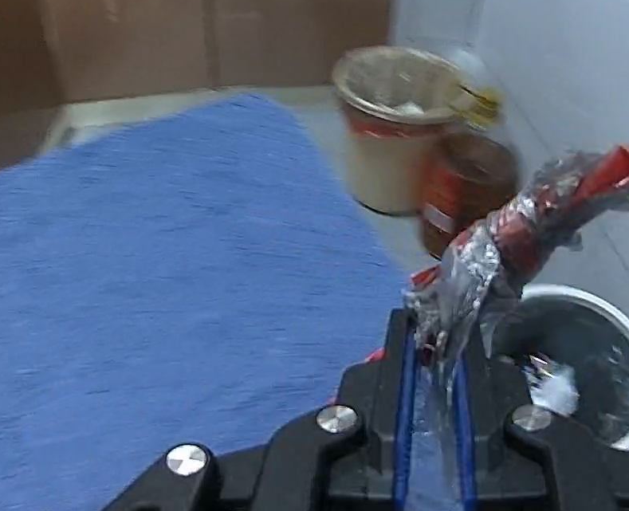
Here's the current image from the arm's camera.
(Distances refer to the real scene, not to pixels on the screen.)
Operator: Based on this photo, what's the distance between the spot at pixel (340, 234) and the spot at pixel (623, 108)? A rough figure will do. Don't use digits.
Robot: Forty-three centimetres.
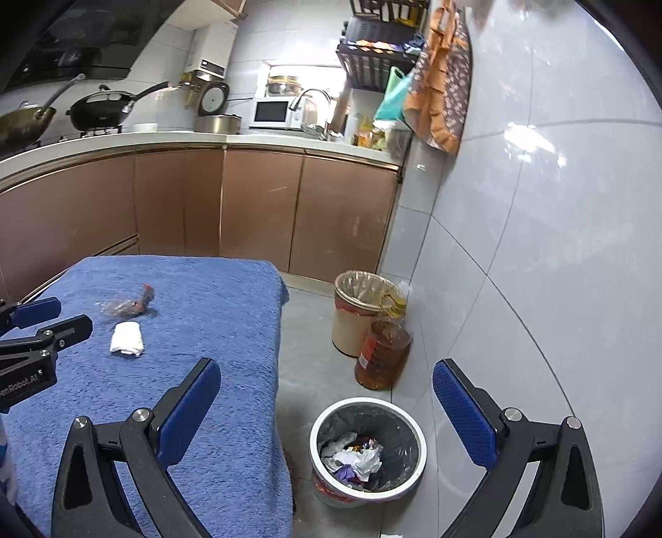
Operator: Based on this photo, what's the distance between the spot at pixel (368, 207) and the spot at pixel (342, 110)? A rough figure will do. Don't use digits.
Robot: Eighty-three centimetres.
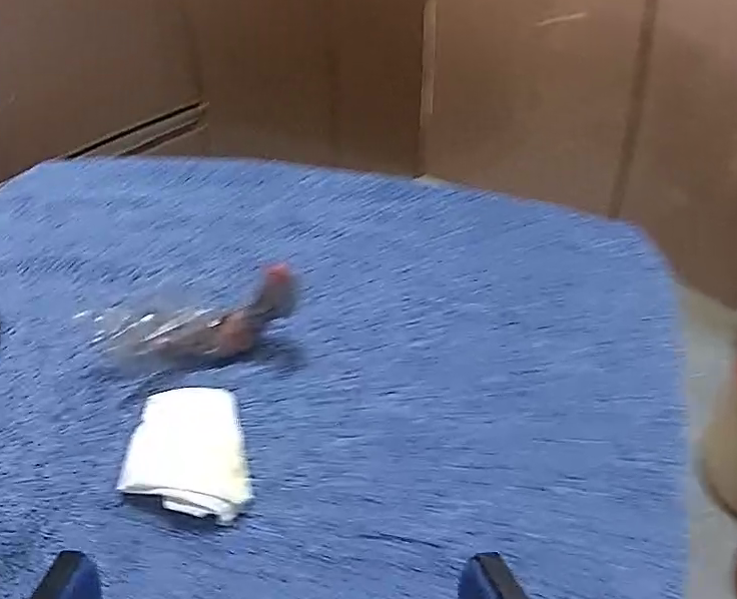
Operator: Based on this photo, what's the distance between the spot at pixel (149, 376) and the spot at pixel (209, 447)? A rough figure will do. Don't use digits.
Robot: Eight centimetres.
